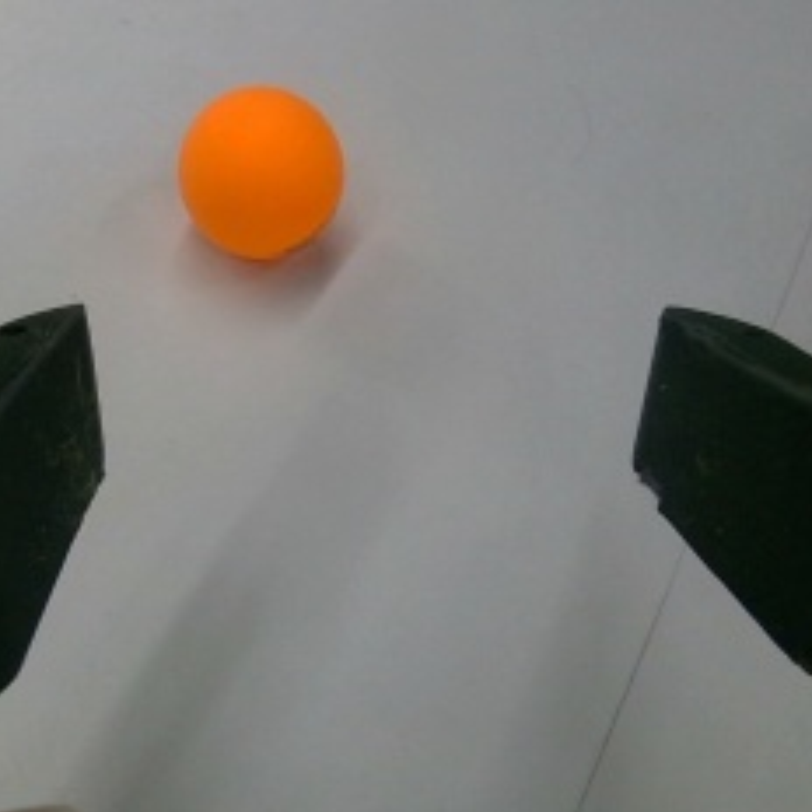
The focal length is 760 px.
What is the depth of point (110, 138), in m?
0.21
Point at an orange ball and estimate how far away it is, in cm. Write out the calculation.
Pixel: (264, 148)
Edges: (260, 89), (260, 257)
Apparent size = 257 - 89 = 168 px
Actual size ≈ 3.8 cm
Depth = focal length · actual size / apparent size = 760 · 3.8 / 168 = 17.2 cm
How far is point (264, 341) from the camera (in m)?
0.19
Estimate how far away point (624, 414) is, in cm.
18.8
